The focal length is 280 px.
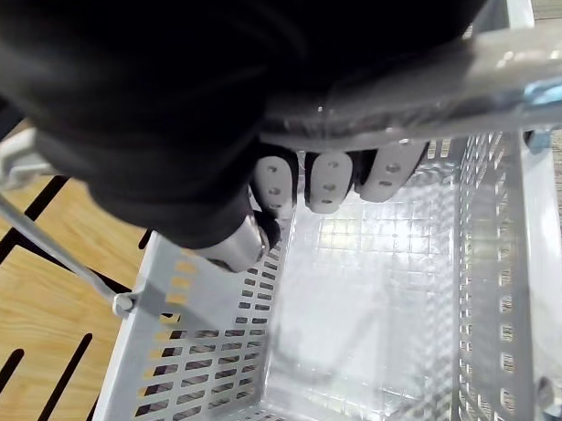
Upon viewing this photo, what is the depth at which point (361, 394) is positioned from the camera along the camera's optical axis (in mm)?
296

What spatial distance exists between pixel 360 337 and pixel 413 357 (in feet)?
0.184

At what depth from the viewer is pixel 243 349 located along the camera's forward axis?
309 millimetres

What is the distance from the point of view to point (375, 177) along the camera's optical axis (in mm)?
97

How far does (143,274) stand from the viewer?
8.30 inches

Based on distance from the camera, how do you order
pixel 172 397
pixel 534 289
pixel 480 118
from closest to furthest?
pixel 480 118 < pixel 534 289 < pixel 172 397

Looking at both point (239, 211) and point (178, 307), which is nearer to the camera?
point (239, 211)

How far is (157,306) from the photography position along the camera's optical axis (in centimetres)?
21.6

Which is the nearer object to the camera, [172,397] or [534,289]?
[534,289]

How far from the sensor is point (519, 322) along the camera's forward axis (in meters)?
0.120

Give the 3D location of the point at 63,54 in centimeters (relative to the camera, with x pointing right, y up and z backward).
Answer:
(-3.1, 2.2, -3.9)

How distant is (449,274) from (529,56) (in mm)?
308

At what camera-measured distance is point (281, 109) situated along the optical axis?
0.063 metres

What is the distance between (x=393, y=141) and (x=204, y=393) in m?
0.296

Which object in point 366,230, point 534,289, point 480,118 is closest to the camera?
point 480,118

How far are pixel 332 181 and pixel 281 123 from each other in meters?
0.039

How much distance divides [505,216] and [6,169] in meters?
0.231

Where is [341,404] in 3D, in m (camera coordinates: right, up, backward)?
(0.067, -0.216, -0.299)

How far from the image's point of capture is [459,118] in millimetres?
53

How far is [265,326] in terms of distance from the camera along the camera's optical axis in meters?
0.344

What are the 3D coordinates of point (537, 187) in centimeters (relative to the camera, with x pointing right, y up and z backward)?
(11.5, 1.0, -12.6)

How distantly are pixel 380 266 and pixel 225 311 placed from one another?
0.188 m

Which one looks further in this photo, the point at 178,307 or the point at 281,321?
the point at 281,321
